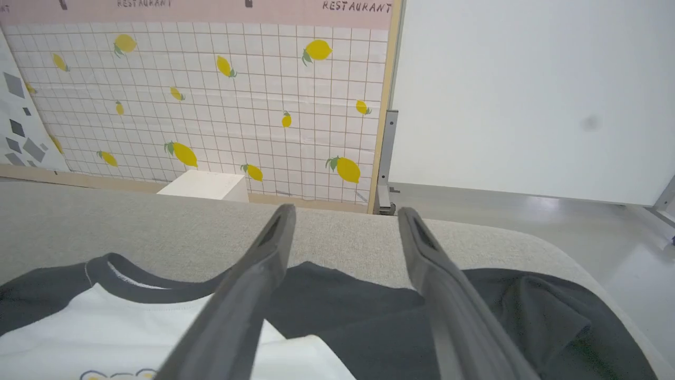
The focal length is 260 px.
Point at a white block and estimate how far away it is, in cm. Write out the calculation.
Location: (198, 183)
Edge pixels: (172, 181), (246, 188)
Size in pixels = sqrt((246 - 172)^2 + (188 - 181)^2) = 74 px
Physical size: about 25.2 cm
Depth = focal length * physical size / size in pixels = 260 * 25.2 / 74 = 88.5 cm
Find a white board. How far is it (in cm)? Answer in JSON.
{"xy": [535, 87], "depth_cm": 83.1}
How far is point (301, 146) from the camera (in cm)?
85.8
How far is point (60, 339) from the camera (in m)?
0.20
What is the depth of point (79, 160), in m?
1.02
